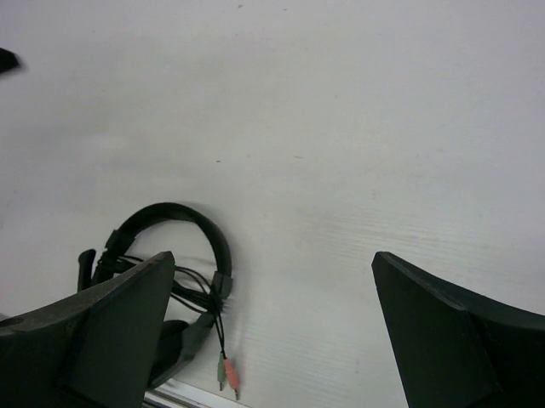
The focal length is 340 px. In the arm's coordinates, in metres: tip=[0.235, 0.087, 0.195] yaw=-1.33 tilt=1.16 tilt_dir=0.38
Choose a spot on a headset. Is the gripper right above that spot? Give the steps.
Headset: at (182, 339)
Spot straight below the gripper: (337, 285)
Error right in the image ≈ -0.146 m
Error up in the image ≈ -0.051 m
Image right, in the arm's axes = (cos(yaw), sin(yaw)) = (cos(-1.33), sin(-1.33)) = (0.238, -0.971)
Image up, in the arm's axes = (-sin(yaw), cos(yaw)) = (0.971, 0.238)
Move = error right × image right + error up × image up = -0.146 × (0.238, -0.971) + (-0.051) × (0.971, 0.238) = (-0.084, 0.130) m
New position = tip + move = (0.235, 0.087) + (-0.084, 0.130) = (0.151, 0.217) m
Distance to move = √((-0.084)² + 0.130²) = 0.155 m
Lined up (within 0.02 m)? 0.155 ≥ 0.02, so no
